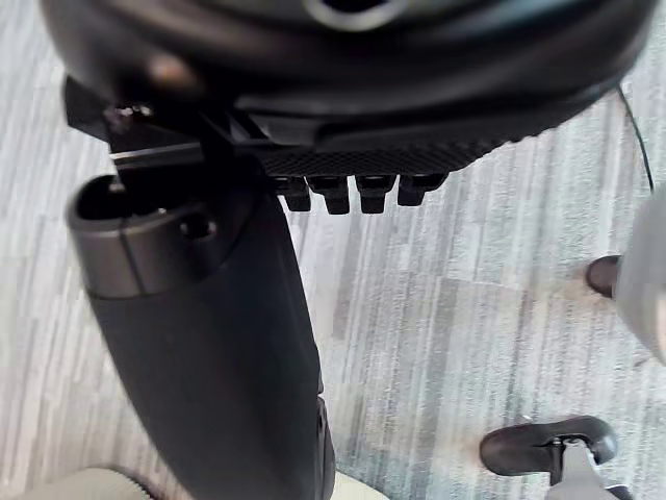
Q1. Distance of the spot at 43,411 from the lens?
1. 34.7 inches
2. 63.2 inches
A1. 1

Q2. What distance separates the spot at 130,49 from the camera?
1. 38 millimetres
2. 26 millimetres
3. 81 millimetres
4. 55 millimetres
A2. 1

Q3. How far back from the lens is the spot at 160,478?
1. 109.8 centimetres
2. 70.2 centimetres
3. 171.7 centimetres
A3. 2

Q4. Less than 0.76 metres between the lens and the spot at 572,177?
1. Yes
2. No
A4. 1

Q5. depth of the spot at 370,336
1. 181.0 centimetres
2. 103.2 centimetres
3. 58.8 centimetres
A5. 3

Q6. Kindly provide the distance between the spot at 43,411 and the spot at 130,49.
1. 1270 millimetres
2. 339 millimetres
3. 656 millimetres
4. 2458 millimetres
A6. 1

